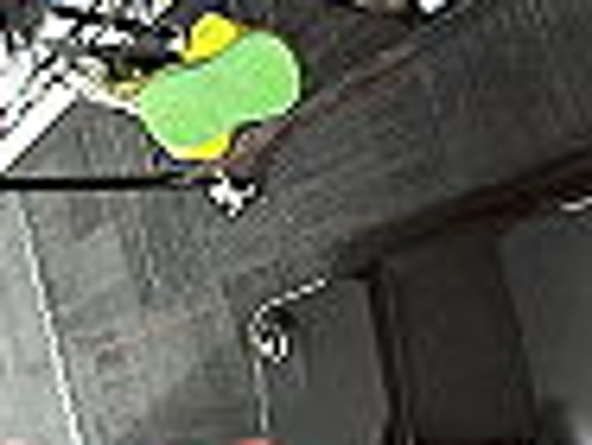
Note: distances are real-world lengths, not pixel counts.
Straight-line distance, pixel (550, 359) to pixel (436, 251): 0.20 m.
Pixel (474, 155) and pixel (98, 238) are 1.14 m apart.
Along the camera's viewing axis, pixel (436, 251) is 0.69 m out.
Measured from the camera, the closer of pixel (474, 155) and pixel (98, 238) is pixel (474, 155).
